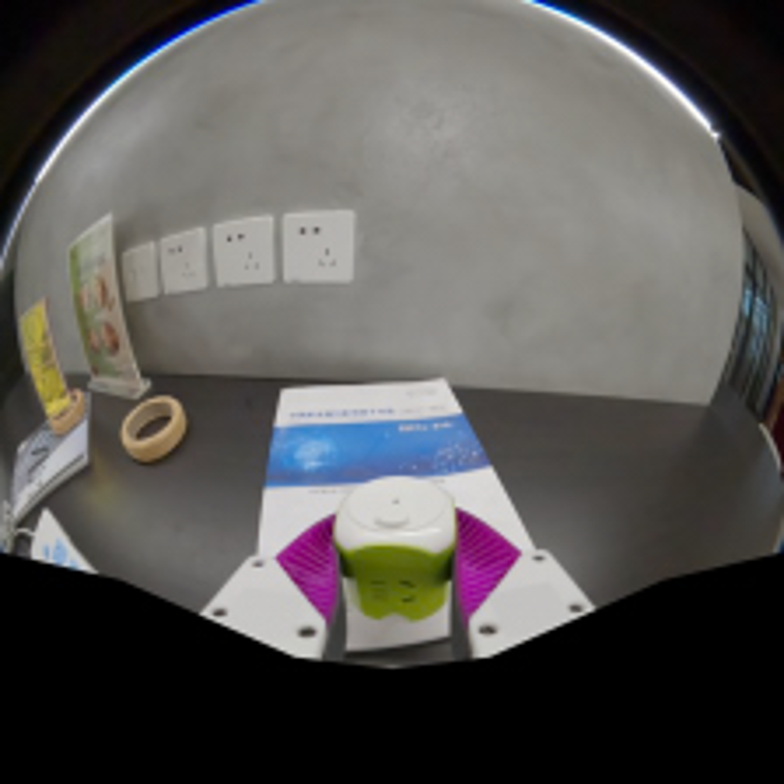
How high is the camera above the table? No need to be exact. It's 24 cm up.
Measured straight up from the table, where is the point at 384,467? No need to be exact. Its height is 2 cm.
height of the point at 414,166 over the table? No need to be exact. Its height is 29 cm.
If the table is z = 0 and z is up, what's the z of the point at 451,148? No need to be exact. Its height is 32 cm.
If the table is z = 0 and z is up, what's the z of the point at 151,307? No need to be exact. It's 13 cm up.
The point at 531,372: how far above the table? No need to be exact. It's 3 cm up.
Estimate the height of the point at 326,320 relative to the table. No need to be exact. It's 9 cm up.
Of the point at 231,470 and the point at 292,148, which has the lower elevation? It's the point at 231,470.
